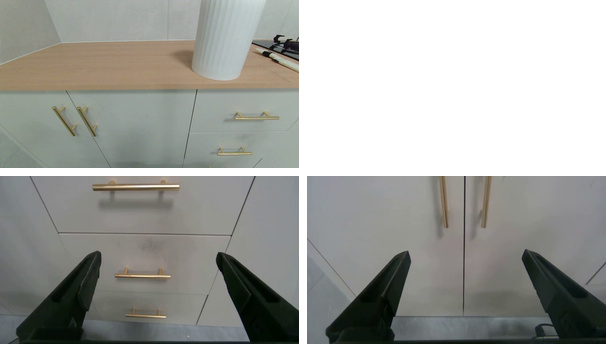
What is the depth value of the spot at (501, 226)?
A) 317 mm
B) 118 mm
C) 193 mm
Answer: A) 317 mm
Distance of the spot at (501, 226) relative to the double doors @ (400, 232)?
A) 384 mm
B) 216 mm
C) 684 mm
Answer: B) 216 mm
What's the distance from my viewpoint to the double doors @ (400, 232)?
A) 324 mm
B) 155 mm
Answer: A) 324 mm
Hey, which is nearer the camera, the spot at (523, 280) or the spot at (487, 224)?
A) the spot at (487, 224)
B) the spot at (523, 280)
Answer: A) the spot at (487, 224)
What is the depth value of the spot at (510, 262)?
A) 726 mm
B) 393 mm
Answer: B) 393 mm
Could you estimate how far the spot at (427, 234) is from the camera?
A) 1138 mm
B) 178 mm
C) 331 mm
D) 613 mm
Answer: C) 331 mm
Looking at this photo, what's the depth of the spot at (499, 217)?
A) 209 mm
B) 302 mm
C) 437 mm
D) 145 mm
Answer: B) 302 mm
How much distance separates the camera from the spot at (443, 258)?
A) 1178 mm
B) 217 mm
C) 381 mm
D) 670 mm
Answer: C) 381 mm
